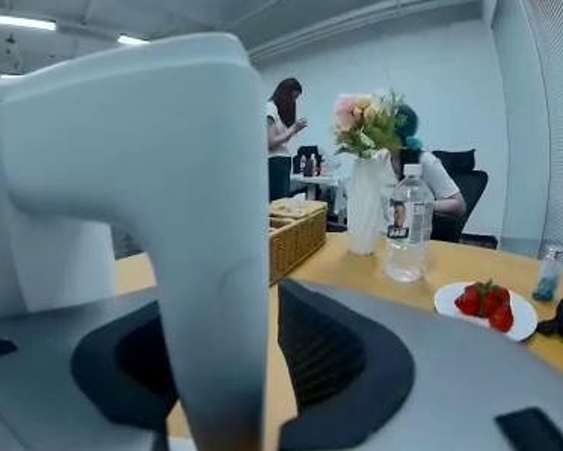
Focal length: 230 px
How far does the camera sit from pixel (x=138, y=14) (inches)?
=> Pixel (x=138, y=14) sits about 92.9 in away.
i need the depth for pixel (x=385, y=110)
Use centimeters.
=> About 40.1 cm.
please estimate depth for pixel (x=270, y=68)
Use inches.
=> Depth: 138.5 in.
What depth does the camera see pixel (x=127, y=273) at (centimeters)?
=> Depth: 38.9 cm.
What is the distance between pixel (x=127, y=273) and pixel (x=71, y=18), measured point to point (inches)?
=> Somewhere around 204.6 in.
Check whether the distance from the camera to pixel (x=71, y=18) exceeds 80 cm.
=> yes
